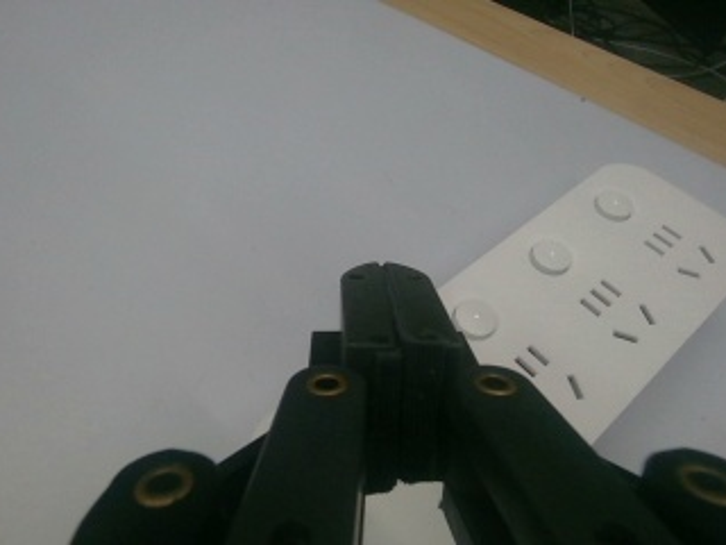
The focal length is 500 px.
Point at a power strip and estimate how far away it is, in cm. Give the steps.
Position in the image: (581, 303)
Endpoints: (531, 223), (672, 351)
Apparent size = √((672 − 531)² + (351 − 223)²) = 190 px
Physical size ≈ 6.5 cm
Distance = focal length × physical size ÷ apparent size = 500 × 6.5 ÷ 190 = 17.1 cm
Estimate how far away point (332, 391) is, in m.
0.07
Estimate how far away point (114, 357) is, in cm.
19.3
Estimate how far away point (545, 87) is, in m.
0.30
